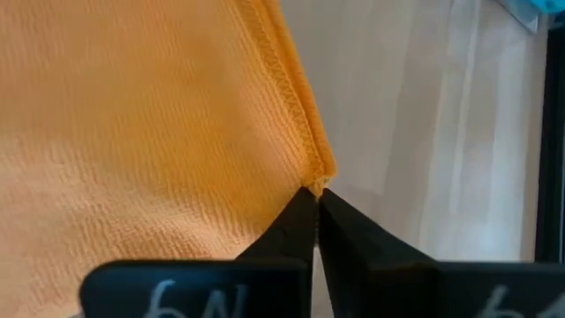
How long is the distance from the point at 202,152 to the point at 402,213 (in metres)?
0.17

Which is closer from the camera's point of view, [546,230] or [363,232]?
[363,232]

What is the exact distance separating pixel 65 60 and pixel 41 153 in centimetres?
4.2

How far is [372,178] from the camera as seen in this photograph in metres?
0.22

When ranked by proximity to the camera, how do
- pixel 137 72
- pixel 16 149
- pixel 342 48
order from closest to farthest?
pixel 16 149 < pixel 137 72 < pixel 342 48

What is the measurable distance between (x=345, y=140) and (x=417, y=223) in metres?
0.10

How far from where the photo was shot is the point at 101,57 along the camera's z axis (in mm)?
133

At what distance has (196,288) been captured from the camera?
36 mm

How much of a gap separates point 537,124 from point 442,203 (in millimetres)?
211

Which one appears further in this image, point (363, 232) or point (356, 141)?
point (356, 141)

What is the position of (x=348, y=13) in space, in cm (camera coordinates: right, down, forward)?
(5.0, -10.9, 21.4)

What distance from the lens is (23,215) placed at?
0.382ft

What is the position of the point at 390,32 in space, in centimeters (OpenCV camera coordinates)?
(8.9, -10.5, 23.5)

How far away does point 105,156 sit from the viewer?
0.13 meters

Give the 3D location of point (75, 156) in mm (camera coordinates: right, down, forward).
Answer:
(-91, -1, 126)

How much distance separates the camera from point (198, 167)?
145 millimetres

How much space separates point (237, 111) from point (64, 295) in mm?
114

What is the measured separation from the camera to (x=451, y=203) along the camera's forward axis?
0.26 m

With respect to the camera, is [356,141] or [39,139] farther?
[356,141]

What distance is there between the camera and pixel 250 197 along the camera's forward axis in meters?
0.15

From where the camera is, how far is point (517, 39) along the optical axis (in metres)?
0.34

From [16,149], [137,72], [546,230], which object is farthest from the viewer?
[546,230]

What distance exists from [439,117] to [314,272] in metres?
0.18
